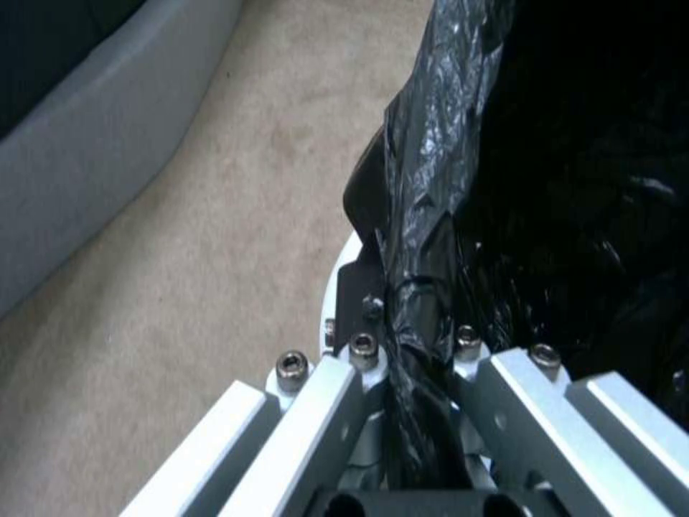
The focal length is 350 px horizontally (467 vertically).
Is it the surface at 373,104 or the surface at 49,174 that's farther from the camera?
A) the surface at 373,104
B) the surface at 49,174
A)
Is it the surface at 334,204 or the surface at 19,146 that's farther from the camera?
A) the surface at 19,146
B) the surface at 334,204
B)
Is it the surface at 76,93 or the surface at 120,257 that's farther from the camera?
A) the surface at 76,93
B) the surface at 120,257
B)
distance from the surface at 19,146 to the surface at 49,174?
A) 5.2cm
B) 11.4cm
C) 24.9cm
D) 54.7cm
A)
